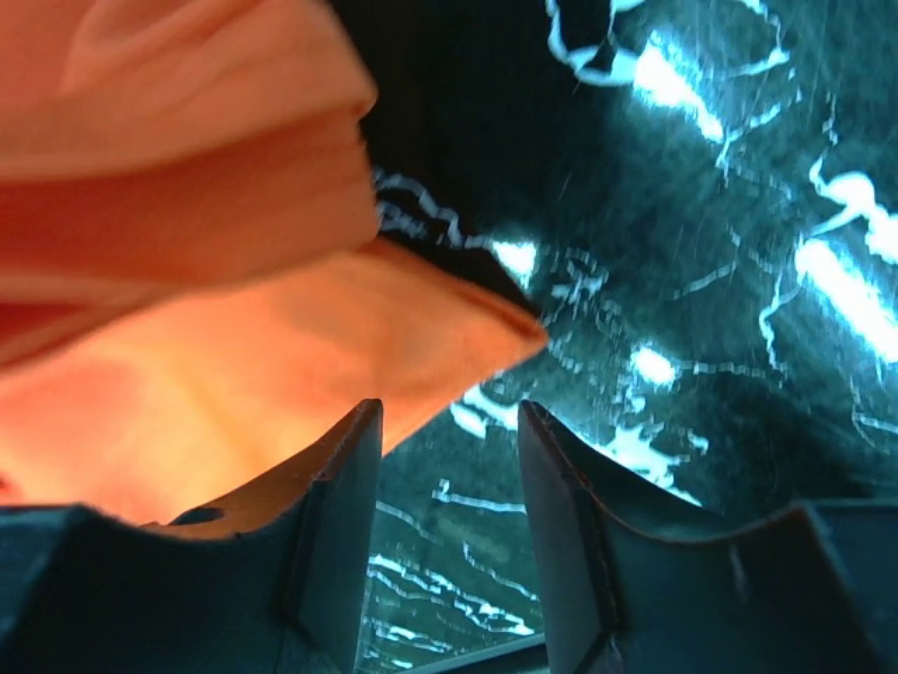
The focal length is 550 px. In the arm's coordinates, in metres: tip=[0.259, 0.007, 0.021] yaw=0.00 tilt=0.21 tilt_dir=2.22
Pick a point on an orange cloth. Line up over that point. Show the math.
Orange cloth: pixel (185, 108)
Where the gripper would land: (452, 388)
Offset right in the image ≈ -0.045 m
Offset up in the image ≈ 0.080 m
Image right, in the arm's axes = (cos(yaw), sin(yaw)) = (cos(0.00), sin(0.00)) = (1.000, 0.000)
Image up, in the arm's axes = (-sin(yaw), cos(yaw)) = (0.000, 1.000)
Move = offset right × image right + offset up × image up = -0.045 × (1.000, 0.000) + 0.080 × (0.000, 1.000) = (-0.045, 0.080) m
New position = tip + move = (0.259, 0.007) + (-0.045, 0.080) = (0.214, 0.087) m
Distance to move = √((-0.045)² + 0.080²) = 0.092 m
Lined up to begin with (within 0.02 m)? 0.092 ≥ 0.02, so no
